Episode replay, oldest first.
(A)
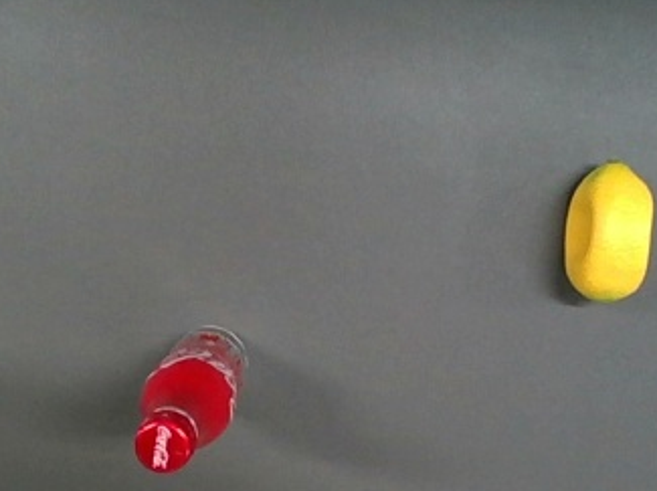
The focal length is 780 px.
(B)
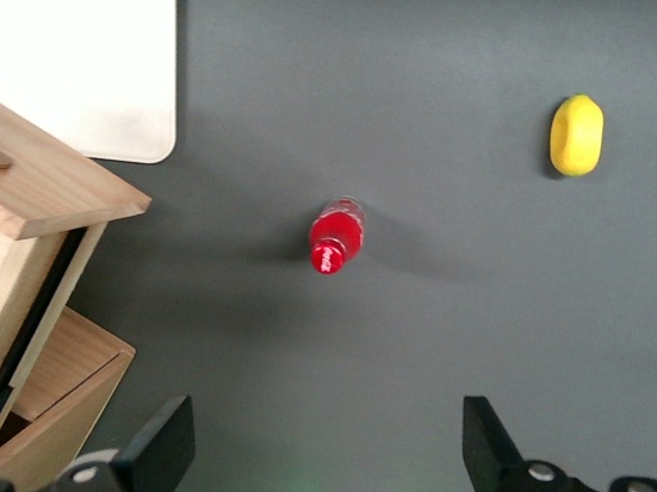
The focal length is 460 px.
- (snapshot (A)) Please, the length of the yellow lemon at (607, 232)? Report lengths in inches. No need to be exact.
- 3 inches
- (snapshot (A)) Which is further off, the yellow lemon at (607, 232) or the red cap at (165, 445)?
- the yellow lemon
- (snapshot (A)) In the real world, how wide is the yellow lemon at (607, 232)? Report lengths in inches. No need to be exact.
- 2 inches
